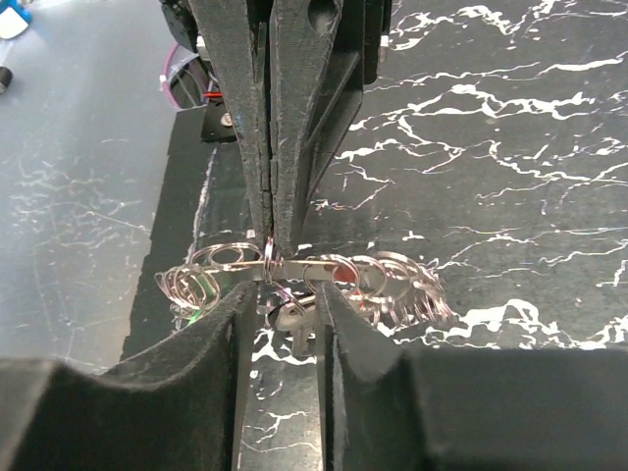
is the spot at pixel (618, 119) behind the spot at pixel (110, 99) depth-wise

no

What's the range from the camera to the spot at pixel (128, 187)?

47.4cm

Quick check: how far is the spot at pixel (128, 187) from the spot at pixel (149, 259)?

10.6cm

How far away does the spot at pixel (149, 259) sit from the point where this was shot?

41.8cm

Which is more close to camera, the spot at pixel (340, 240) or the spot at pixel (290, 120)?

the spot at pixel (290, 120)

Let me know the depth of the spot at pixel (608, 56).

37.7cm

